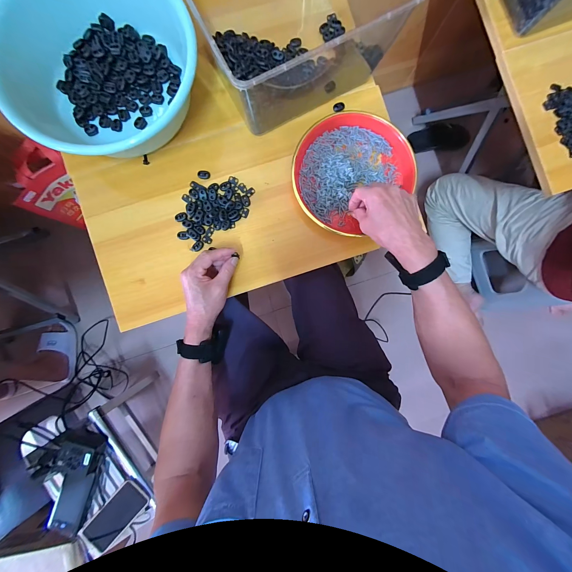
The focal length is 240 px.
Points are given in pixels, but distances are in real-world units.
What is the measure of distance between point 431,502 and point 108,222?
1.887 ft

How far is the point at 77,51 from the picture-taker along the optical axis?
0.412 metres

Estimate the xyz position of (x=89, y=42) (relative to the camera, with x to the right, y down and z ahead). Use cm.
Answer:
(-33.5, -41.5, 41.5)

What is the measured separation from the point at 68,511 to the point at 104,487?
8.4 cm

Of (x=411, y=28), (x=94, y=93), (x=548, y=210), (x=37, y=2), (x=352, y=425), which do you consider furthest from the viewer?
(x=411, y=28)

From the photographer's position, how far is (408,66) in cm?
85.1

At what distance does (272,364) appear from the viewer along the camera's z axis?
0.533 meters

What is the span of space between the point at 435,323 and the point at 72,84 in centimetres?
72.1

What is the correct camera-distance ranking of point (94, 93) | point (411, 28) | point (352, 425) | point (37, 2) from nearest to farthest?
point (352, 425)
point (37, 2)
point (94, 93)
point (411, 28)

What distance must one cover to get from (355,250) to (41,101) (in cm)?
58.2

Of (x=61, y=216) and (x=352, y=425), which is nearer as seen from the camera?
(x=352, y=425)

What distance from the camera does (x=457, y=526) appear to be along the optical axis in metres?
0.187

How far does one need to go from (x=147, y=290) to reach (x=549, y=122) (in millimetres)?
822

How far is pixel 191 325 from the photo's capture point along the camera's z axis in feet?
1.296

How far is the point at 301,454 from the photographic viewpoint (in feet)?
0.917

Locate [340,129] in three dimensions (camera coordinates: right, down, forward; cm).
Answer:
(10.2, -29.2, 45.2)

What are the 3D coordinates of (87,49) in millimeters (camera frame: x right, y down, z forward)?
(-338, -402, 413)

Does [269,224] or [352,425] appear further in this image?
[269,224]

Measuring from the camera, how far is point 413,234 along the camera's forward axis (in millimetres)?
343

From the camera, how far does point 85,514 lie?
1.938ft

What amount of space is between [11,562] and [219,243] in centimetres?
101.3

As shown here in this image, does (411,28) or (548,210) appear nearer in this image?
(548,210)

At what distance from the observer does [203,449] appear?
0.363m
